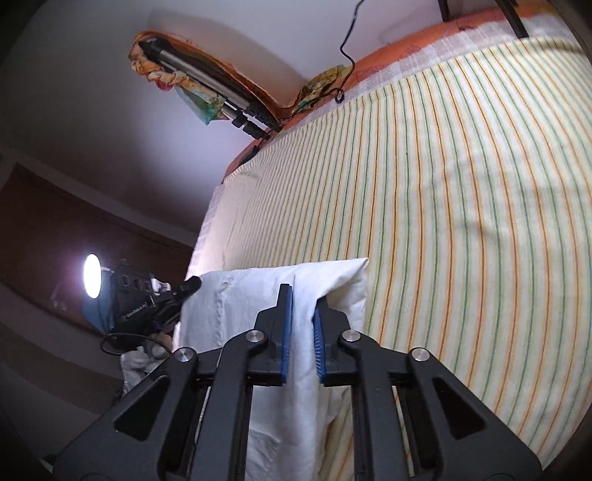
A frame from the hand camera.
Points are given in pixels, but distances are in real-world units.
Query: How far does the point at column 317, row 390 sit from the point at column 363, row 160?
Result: It comes to 17.1 centimetres.
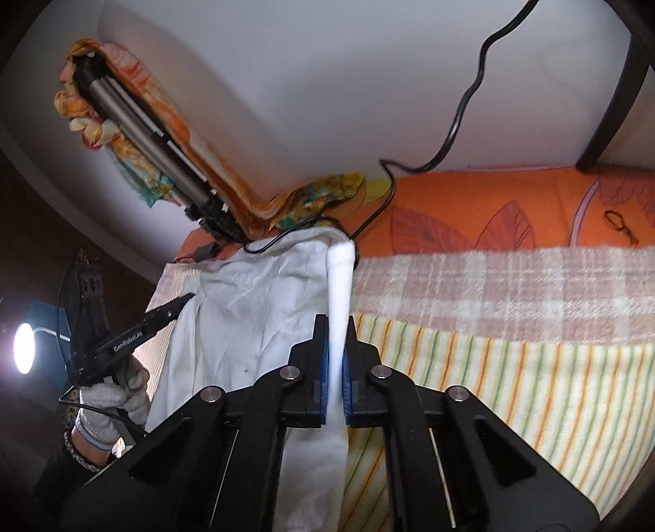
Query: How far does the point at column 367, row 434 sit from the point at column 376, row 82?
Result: It comes to 21.3 centimetres.
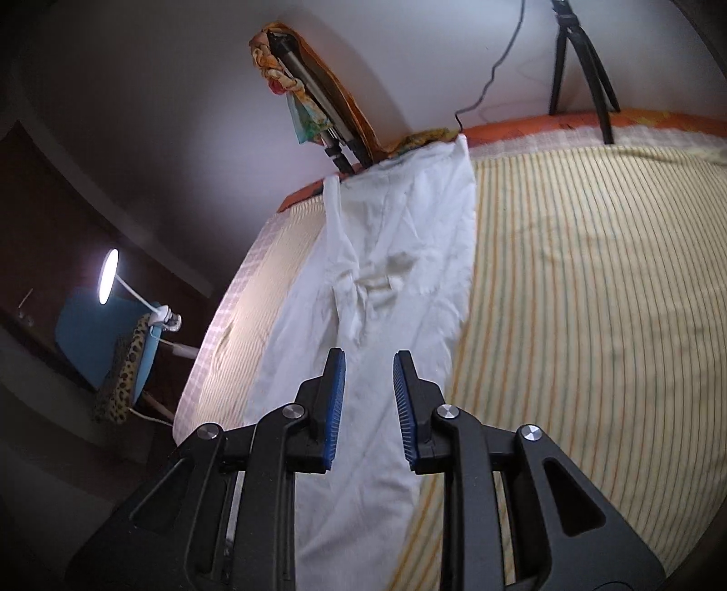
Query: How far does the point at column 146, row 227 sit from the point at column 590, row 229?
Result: It comes to 179.4 centimetres.
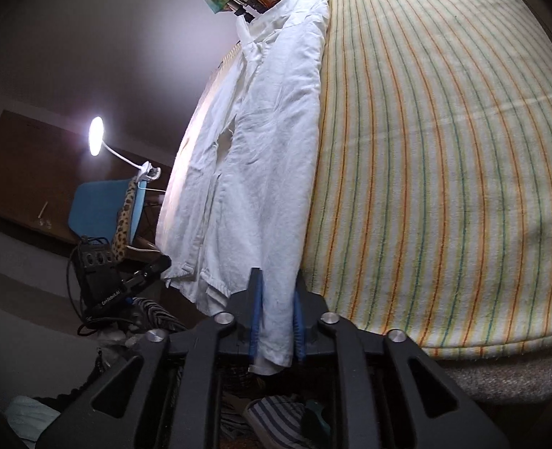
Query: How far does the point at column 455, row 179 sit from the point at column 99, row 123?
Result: It comes to 67.4 centimetres.
